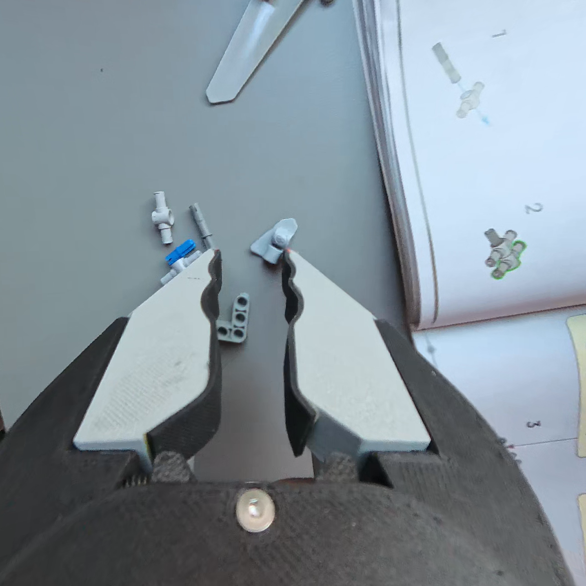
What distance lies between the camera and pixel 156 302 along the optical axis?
96 millimetres

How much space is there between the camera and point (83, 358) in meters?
0.075

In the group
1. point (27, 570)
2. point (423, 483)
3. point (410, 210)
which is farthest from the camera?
point (410, 210)

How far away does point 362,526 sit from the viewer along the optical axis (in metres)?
0.051

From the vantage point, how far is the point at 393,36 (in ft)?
0.436

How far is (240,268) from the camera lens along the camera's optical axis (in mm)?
158

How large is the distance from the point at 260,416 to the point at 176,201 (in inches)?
4.64

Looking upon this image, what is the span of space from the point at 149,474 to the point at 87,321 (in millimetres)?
130

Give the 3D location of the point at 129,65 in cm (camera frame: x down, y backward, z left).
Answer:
(-10.5, -13.9, 7.5)

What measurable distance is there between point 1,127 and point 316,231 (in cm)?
16.3

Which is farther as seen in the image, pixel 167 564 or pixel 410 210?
pixel 410 210

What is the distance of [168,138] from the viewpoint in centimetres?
14.6

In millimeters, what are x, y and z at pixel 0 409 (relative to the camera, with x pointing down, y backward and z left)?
(67, -173, 170)

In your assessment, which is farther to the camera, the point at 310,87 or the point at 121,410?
the point at 310,87

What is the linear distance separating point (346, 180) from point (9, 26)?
0.173m

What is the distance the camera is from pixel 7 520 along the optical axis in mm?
48

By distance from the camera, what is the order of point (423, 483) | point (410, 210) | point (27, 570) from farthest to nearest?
1. point (410, 210)
2. point (423, 483)
3. point (27, 570)

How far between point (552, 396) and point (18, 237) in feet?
0.870

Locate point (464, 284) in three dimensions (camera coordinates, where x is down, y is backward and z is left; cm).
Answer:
(-0.4, -13.8, -6.5)

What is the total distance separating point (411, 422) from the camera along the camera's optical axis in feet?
0.235

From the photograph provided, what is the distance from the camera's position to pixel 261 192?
15.1 cm

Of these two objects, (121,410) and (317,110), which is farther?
(317,110)
